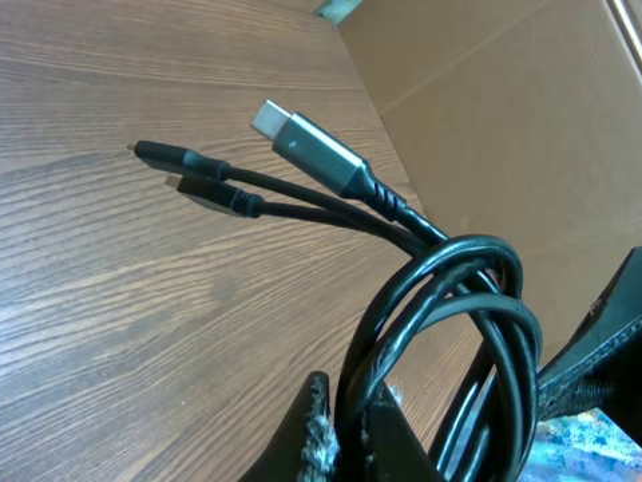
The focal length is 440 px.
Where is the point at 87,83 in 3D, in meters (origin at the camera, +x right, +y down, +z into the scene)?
(-0.245, -0.166, 0.476)

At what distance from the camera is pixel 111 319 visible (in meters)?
0.41

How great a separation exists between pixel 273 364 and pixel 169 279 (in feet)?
0.50

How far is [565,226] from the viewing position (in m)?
0.72

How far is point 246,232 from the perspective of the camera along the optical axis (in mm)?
551

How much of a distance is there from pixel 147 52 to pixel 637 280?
22.48 inches

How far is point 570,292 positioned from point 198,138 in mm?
670

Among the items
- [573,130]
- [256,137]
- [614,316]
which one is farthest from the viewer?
[573,130]

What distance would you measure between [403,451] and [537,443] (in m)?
1.01

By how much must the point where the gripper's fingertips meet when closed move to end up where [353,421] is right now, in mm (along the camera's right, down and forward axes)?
(-1, -1, -17)

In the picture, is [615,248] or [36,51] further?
[615,248]

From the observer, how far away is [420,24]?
803mm

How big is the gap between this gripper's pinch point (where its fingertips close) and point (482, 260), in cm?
4.5

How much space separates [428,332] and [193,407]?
1.463 ft

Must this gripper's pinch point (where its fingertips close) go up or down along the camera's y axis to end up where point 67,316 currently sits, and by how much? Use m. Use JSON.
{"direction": "down", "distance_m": 0.031}

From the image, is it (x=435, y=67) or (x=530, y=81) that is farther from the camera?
(x=435, y=67)

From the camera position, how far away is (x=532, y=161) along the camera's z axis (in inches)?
28.79

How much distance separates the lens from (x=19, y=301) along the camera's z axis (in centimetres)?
36.6

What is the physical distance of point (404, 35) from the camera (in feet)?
2.71

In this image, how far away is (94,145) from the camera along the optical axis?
0.46m

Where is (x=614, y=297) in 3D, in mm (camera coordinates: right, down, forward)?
(94, 18, 131)

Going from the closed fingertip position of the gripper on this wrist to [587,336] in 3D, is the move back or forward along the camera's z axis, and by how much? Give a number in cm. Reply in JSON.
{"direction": "forward", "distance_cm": 2.8}

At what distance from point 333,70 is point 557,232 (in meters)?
0.51

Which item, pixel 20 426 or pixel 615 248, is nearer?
pixel 20 426

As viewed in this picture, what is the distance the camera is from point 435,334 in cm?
75.9

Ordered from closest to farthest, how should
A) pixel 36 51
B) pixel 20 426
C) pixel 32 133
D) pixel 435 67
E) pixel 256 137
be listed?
pixel 20 426
pixel 32 133
pixel 36 51
pixel 256 137
pixel 435 67

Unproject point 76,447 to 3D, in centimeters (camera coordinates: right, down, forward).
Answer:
(-19.2, 16.4, 35.7)
